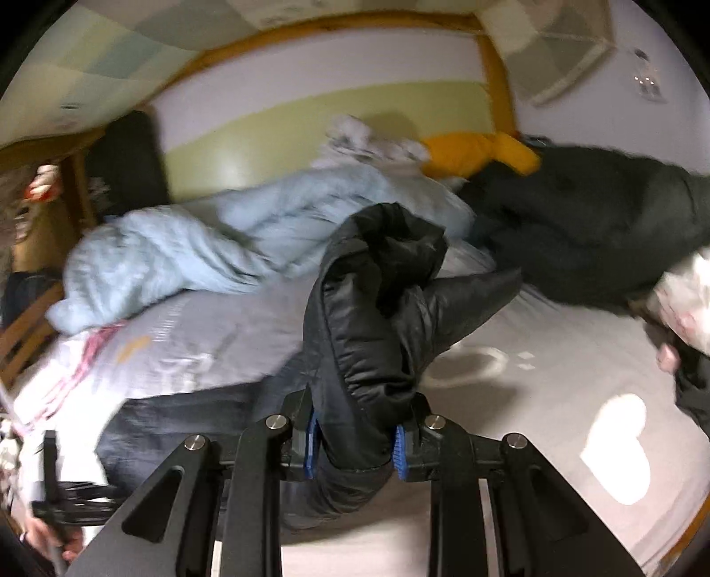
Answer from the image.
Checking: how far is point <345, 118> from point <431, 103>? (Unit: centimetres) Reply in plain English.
Straight line: 40.9 centimetres.
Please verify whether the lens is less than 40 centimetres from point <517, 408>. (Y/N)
Y.
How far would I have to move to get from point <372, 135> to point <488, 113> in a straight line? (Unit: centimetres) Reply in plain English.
It comes to 58.5 centimetres.
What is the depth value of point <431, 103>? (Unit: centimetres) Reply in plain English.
That's 85.4 centimetres.
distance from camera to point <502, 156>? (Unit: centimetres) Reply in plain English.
Roughly 71.7 centimetres from the viewpoint.
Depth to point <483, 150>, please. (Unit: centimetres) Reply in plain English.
76.3 centimetres, roughly.
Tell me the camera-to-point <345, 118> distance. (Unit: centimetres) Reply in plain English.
I'd estimate 74.0 centimetres.
